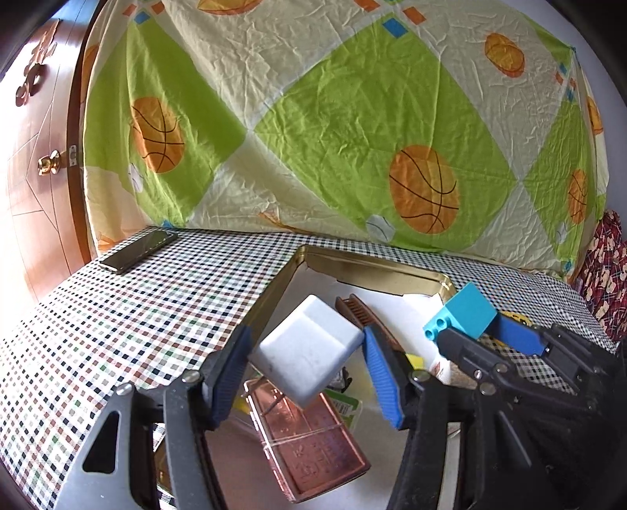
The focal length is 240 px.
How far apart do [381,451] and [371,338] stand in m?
0.097

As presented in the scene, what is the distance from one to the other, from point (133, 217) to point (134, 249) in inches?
6.19

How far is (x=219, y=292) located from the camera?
0.286 metres

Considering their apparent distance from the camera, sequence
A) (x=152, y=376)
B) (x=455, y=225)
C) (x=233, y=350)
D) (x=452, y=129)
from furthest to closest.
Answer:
(x=455, y=225), (x=452, y=129), (x=152, y=376), (x=233, y=350)

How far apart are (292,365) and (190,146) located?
429 mm

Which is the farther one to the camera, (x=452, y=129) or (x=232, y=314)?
(x=452, y=129)

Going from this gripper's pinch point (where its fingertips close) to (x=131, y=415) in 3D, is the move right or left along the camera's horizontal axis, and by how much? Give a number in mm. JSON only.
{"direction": "left", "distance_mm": 55}

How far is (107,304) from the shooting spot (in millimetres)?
226

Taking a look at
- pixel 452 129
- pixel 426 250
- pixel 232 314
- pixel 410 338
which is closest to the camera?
pixel 410 338

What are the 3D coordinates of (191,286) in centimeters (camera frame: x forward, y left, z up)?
(28.8, 15.1, -2.4)

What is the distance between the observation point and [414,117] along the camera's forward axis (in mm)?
316

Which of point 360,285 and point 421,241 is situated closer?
point 360,285

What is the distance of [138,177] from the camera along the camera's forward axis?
0.385 m

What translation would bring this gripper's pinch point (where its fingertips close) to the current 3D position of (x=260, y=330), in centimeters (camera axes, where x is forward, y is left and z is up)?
(7.9, 4.1, -2.2)

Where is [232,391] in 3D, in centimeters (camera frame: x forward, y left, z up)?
(8.3, 3.0, -4.9)

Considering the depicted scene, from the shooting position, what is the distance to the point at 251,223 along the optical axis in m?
0.450

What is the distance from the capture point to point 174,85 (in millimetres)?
299

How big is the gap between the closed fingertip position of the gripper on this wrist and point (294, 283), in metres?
0.157

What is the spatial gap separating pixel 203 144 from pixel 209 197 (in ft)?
0.333

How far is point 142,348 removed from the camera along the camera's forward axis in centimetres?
18.5

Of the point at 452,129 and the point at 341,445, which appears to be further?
the point at 452,129

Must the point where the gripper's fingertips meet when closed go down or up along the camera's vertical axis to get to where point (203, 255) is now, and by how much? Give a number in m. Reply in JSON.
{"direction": "up", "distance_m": 0.055}

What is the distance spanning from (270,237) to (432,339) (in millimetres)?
364

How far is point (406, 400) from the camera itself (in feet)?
0.222

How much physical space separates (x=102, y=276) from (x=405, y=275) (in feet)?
1.468

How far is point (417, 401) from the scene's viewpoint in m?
0.067

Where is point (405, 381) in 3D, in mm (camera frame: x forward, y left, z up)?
(74, -36, -40)
